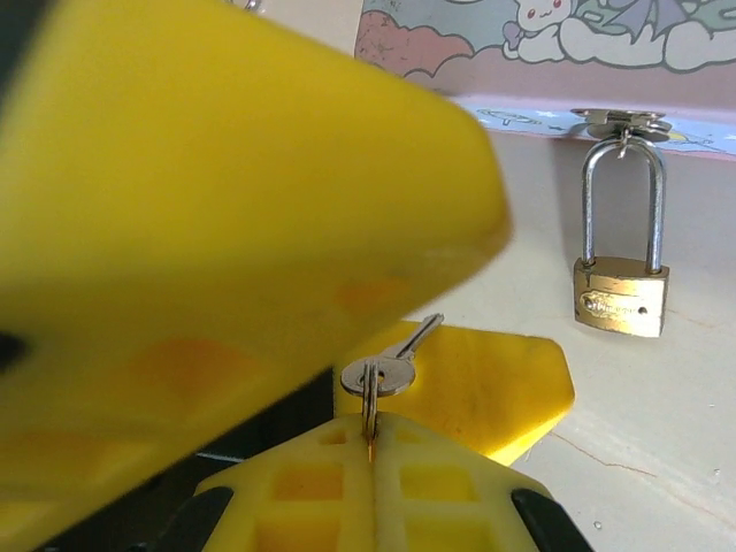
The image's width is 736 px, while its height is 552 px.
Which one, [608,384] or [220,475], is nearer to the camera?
[220,475]

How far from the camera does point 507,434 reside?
9.4cm

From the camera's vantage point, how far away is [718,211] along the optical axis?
0.157 meters

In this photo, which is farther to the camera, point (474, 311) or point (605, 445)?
point (474, 311)

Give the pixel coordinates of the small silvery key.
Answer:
(390, 370)

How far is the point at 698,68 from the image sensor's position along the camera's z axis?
10.0 centimetres

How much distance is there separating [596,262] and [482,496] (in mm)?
129

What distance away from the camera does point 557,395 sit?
0.095 meters

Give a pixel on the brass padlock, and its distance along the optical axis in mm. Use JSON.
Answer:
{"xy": [621, 294], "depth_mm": 158}

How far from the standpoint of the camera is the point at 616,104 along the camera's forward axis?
0.110 m

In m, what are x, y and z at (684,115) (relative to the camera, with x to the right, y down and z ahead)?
(0.073, -0.037, 0.102)

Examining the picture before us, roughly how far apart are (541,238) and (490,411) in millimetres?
117

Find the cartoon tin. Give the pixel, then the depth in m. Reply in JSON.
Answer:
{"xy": [541, 47], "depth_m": 0.120}

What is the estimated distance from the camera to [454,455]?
0.073 meters

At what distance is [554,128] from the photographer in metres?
0.163

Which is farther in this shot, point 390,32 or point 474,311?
point 474,311

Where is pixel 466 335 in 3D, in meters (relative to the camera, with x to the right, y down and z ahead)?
(0.024, 0.014, 0.107)

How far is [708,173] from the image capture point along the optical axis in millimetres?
158

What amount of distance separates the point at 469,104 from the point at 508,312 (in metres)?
0.101
